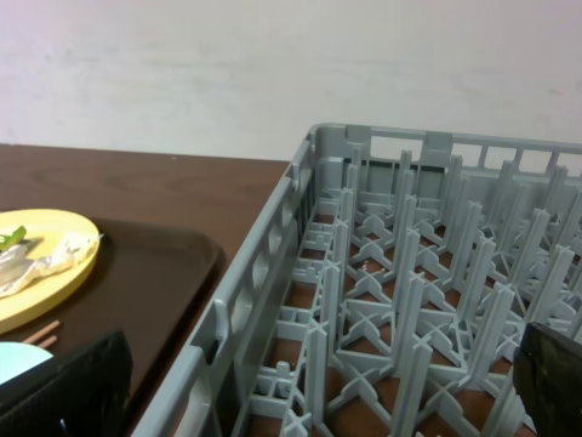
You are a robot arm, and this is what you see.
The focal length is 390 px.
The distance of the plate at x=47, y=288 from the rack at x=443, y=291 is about 35.2cm.
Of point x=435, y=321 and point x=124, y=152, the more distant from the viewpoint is point x=124, y=152.
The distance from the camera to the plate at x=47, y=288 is 35.5cm.
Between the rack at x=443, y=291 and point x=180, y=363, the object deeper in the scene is the rack at x=443, y=291.
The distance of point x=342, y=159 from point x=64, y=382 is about 42.5cm.
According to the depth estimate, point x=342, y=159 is 47.1cm from the camera.
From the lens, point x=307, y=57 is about 53.1cm away.
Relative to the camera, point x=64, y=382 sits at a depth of 7.0cm.
